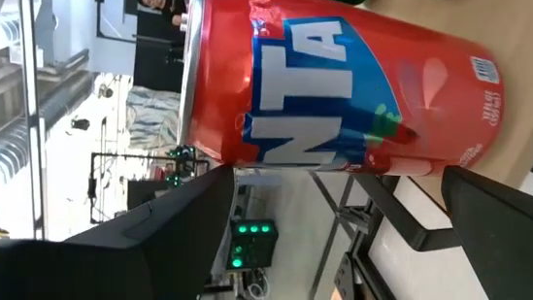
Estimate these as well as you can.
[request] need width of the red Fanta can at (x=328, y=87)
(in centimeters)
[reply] roughly 6.3 cm
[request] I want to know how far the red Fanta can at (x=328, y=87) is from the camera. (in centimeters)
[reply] roughly 10.4 cm
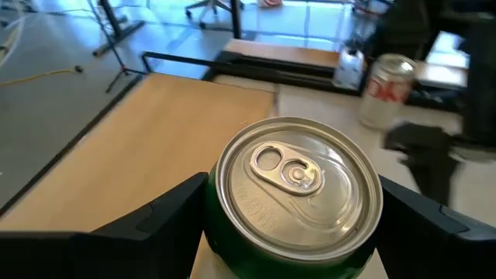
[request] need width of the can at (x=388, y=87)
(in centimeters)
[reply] roughly 6.6 cm
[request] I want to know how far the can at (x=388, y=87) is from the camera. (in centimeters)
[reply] roughly 39.8 cm
